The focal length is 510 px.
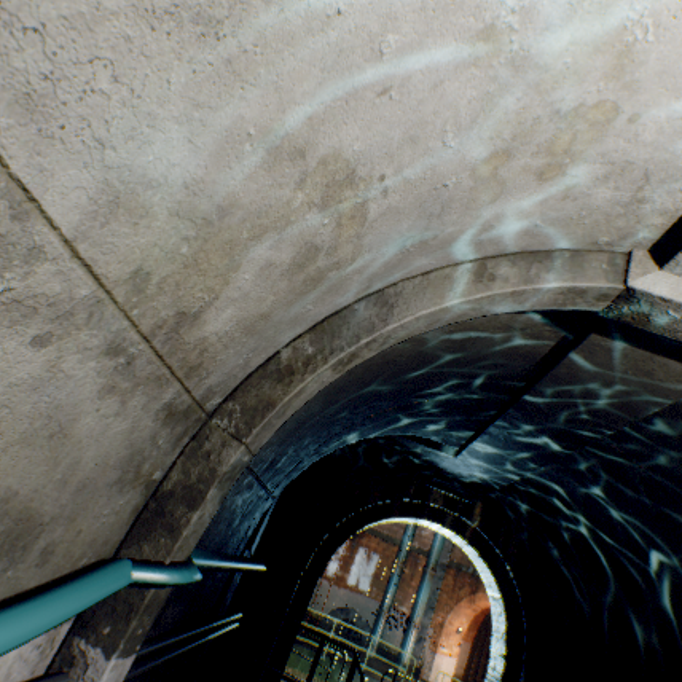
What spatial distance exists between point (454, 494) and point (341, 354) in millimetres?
7118

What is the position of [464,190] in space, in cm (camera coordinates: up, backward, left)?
(61, -210, -50)

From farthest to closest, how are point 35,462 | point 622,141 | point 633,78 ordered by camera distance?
point 622,141, point 633,78, point 35,462

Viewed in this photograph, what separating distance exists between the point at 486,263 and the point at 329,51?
161 cm

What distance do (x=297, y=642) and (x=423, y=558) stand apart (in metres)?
6.78

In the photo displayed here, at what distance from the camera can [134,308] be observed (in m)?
1.39

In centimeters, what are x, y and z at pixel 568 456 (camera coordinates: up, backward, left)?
(-124, -549, -243)

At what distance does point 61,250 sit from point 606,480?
5.64m

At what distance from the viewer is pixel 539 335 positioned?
363 centimetres

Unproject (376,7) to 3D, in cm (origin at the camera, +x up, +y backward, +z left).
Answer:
(79, -123, -8)

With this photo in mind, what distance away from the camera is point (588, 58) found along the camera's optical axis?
165cm

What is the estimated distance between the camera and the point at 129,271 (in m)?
1.29

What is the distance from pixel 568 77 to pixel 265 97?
108 cm

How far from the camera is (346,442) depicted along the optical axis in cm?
538

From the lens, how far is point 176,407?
1944 millimetres

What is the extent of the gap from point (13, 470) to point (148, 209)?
29.2 inches

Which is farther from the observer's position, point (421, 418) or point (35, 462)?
point (421, 418)

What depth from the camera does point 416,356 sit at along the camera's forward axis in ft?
12.4

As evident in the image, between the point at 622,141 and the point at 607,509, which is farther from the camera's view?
the point at 607,509

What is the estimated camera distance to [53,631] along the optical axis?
182 centimetres

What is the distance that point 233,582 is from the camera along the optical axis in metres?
4.56

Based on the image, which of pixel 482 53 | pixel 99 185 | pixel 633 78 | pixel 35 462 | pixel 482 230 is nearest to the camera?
pixel 99 185

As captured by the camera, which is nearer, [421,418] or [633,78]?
[633,78]
